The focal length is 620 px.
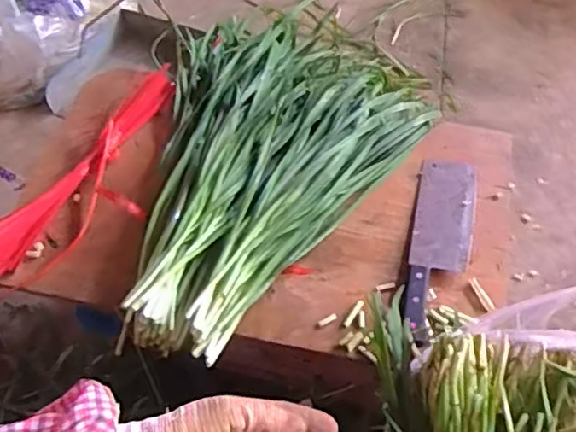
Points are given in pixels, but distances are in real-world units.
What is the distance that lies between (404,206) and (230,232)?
0.237 meters

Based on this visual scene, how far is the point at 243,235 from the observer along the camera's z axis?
68.6 centimetres

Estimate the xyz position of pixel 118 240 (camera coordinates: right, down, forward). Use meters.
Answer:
(-0.211, 0.030, 0.775)

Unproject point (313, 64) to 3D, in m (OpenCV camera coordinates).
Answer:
(0.038, -0.222, 0.902)

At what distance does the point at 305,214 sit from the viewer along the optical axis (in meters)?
0.738

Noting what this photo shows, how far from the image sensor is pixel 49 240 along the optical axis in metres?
0.780

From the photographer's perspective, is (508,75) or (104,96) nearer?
(104,96)

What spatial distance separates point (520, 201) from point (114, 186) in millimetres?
768

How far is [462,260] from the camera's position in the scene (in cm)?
73.8

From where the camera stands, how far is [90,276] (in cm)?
75.2

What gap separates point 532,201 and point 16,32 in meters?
1.090

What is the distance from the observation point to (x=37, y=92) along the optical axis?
1.344 meters

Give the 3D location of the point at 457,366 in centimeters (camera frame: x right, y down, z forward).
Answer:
(15.0, 13.3, 54.0)

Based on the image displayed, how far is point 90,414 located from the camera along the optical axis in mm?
387

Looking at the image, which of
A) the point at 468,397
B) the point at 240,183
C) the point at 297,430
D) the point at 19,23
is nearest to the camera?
the point at 297,430

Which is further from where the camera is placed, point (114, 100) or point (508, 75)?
point (508, 75)

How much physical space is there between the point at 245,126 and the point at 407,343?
359 mm

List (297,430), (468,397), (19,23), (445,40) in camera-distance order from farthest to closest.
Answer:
(445,40) > (19,23) > (468,397) > (297,430)

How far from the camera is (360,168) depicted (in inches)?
31.30

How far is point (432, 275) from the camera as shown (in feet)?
2.394

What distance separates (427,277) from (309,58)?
38.4 centimetres

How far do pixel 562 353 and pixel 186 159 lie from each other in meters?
0.483

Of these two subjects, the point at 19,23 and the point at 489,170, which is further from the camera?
the point at 19,23
